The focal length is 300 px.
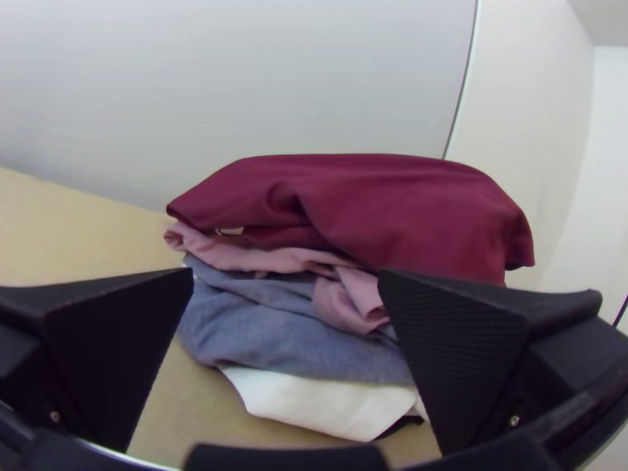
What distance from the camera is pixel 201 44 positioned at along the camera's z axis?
0.460m

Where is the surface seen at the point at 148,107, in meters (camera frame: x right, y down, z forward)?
(-0.320, -0.242, 0.478)

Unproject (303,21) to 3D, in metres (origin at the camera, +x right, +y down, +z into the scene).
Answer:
(-0.012, -0.431, 0.495)

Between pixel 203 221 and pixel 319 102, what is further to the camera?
pixel 319 102

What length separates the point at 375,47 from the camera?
56.0 centimetres

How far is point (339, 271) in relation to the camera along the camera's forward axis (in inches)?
7.82

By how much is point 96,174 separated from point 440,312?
0.651 meters

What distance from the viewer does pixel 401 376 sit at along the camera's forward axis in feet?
0.594

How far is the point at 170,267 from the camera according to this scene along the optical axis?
36.2 centimetres

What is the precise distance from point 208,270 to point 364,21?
1.974ft

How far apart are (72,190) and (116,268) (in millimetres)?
283

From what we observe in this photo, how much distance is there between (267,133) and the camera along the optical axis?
0.575m

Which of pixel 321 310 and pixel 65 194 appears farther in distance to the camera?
pixel 65 194

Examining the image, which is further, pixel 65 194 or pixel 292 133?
pixel 292 133

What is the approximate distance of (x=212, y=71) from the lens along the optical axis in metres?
0.489

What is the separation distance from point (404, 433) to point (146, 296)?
10.20 inches

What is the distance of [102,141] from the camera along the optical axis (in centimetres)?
47.1

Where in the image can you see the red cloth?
(375, 205)
